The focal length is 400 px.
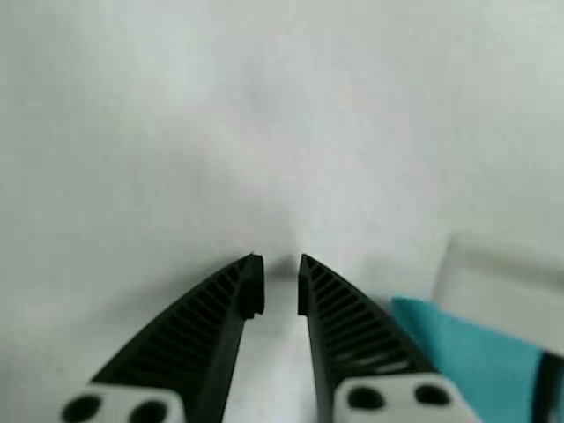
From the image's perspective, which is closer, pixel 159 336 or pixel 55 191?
pixel 159 336

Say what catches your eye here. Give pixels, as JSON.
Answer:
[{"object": "teal shirt", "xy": [468, 352]}]

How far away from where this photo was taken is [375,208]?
0.136 m

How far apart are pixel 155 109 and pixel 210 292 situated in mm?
61

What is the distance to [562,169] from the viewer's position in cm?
14.0

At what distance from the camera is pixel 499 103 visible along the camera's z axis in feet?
0.449

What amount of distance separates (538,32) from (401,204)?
76 mm

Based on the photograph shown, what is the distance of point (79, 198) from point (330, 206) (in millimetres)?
81

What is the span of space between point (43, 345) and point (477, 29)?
17.8cm

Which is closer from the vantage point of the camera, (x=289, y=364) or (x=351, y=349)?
(x=351, y=349)

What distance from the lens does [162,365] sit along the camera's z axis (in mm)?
86

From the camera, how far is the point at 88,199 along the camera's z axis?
0.419 ft

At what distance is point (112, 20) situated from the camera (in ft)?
0.410

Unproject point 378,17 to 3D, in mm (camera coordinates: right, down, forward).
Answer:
(32, -64, 132)

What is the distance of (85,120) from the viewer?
12.6cm

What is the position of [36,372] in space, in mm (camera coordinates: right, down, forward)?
(-80, 53, 130)

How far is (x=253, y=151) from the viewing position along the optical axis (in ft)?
0.431
